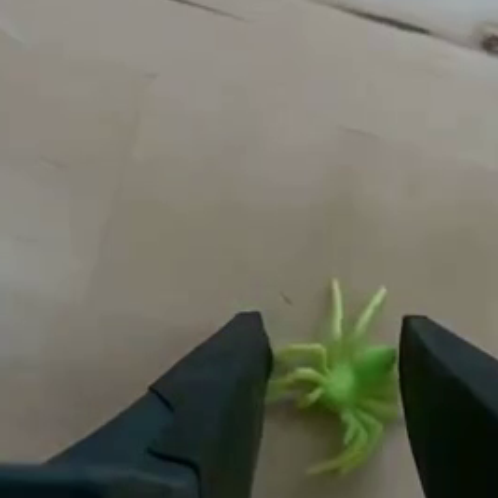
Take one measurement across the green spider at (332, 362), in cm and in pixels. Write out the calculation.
Physical span ≈ 3.3 cm
Endpoints: (332, 280), (332, 470)
Apparent span = 470 − 280 = 190 px
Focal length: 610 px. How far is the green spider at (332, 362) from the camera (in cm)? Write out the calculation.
Distance = focal length × physical span / apparent span = 610 × 3.3 / 190 = 10.6 cm
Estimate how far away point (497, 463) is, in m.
0.07
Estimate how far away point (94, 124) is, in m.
0.10
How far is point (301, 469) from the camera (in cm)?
10.4
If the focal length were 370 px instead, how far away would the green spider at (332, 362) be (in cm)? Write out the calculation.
Distance = focal length × physical span / apparent span = 370 × 3.3 / 190 = 6.4 cm
